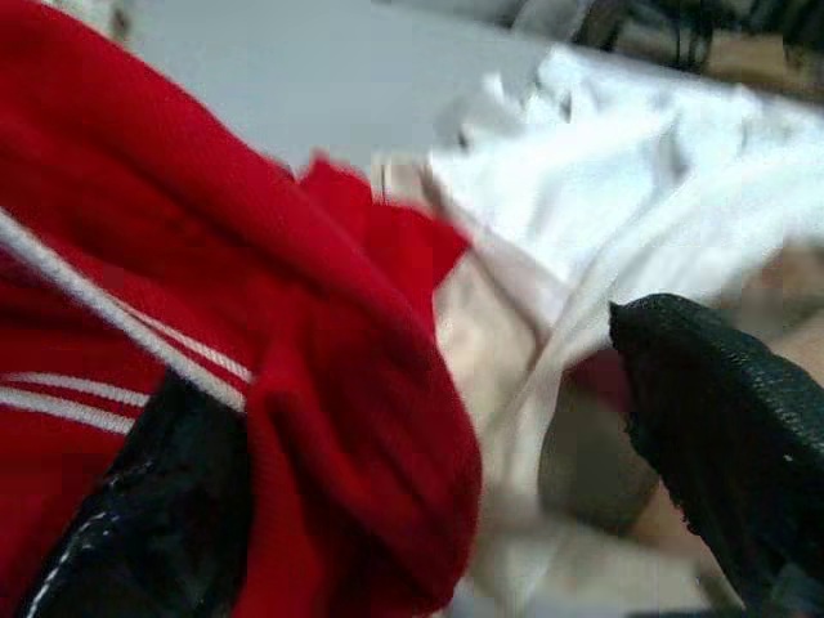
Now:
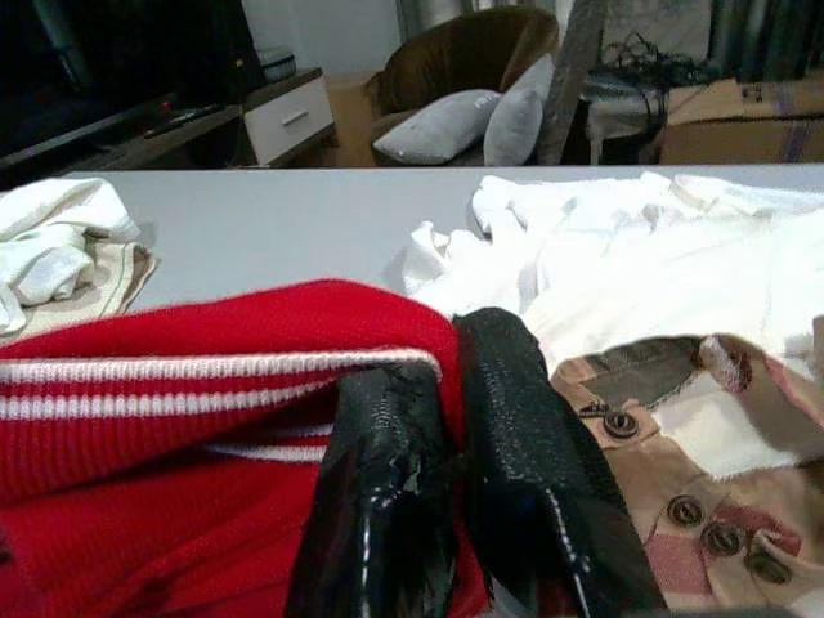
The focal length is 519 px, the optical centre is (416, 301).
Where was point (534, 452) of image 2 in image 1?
on the gripper
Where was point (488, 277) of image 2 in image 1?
[596, 142]
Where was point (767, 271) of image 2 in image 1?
out of view
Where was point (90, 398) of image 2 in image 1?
moved
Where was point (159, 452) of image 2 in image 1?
on the gripper
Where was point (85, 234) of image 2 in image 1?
out of view
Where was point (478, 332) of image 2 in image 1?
on the gripper
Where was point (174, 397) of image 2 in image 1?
moved
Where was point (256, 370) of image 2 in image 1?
moved
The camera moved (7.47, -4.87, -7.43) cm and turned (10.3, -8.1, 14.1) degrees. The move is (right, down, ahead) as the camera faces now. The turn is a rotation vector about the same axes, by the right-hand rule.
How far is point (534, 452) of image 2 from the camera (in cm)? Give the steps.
In image 1: it moves with the camera, so can't triangulate
Estimated depth: about 6.0 cm
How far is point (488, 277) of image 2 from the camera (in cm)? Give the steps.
In image 1: (596, 142)
Lens distortion: small
Corrected for the turn = (596, 142) rotated by (-10.3, 8.1, -14.1) degrees = (637, 185)
Shift in x = 637 - 488 = 149 px
Pixels from centre = 637 - 416 = 221 px
Depth = (focal length * move right - pixels from centre * move ahead) / shift = (519 * 7.47 - 221 * (-7.43)) / 149 = (3876.93 - (-1642.03)) / 149 = 5518.96 / 149 = 37.0 cm
